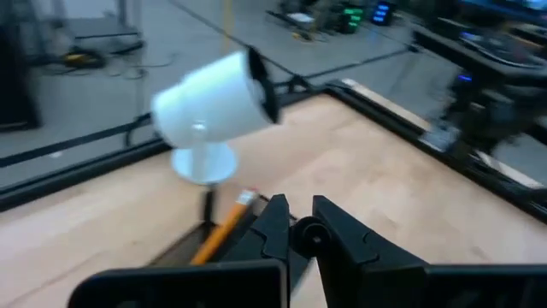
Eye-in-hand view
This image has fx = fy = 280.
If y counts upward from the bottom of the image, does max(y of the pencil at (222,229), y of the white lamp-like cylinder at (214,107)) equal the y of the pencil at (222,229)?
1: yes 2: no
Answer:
2
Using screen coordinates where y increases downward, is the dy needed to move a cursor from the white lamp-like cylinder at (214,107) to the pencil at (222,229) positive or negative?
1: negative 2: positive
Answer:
2
